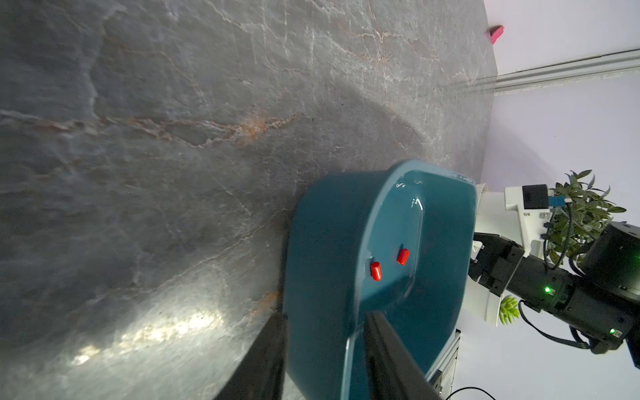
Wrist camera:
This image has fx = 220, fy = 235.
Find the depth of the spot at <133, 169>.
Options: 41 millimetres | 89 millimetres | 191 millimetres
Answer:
89 millimetres
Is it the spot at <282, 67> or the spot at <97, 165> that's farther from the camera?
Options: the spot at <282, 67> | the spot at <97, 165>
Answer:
the spot at <282, 67>
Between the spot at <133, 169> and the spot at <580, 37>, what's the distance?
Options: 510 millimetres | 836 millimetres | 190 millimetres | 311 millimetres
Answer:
836 millimetres
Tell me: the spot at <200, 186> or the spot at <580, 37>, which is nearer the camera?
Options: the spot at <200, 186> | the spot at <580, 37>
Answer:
the spot at <200, 186>
